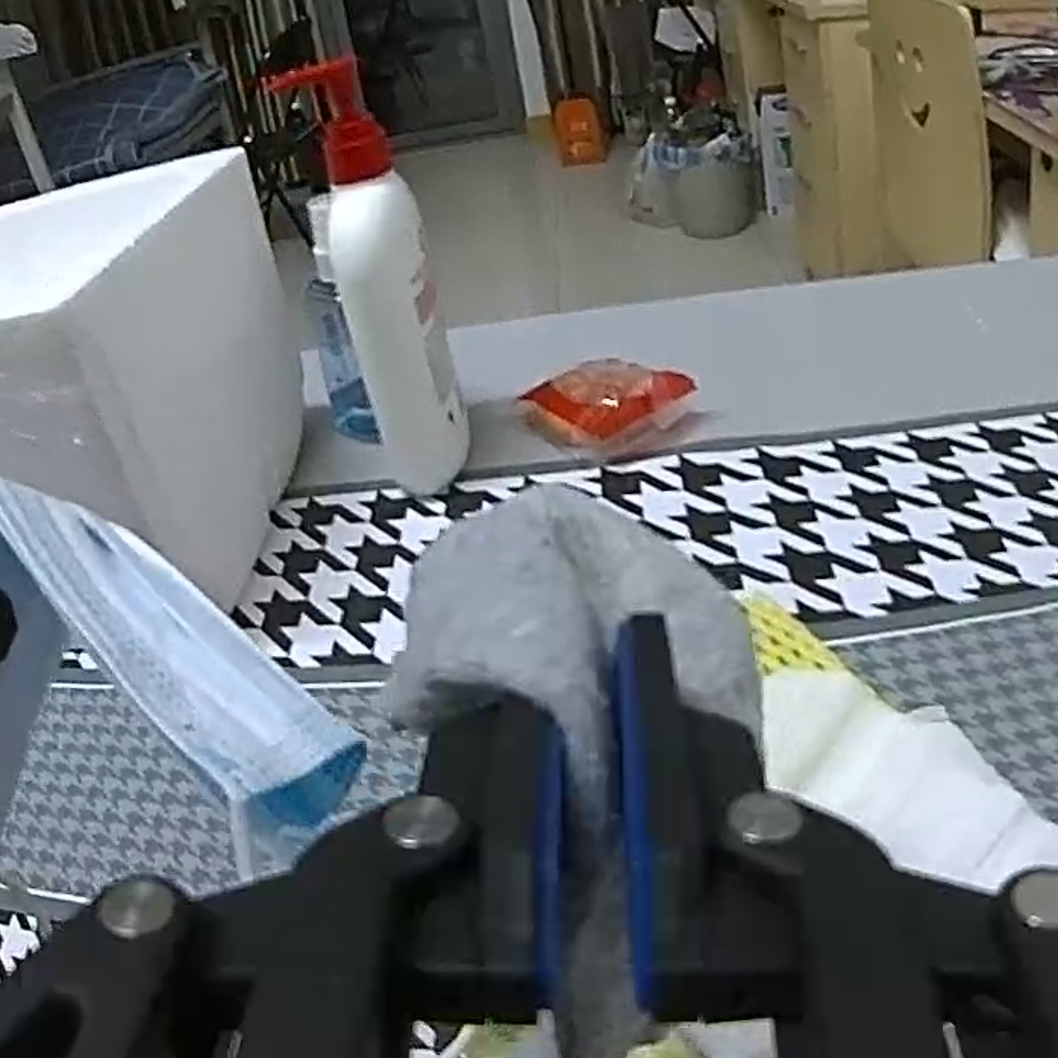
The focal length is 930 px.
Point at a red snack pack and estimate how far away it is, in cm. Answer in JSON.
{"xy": [610, 396], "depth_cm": 43.6}
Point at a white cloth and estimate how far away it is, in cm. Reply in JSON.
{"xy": [904, 776], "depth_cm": 23.8}
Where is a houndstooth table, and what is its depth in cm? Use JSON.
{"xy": [1040, 488], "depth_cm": 36.7}
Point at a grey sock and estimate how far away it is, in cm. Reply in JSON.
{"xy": [569, 610], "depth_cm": 11.2}
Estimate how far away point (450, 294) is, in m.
2.54
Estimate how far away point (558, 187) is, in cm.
322.6
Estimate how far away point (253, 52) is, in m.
3.55
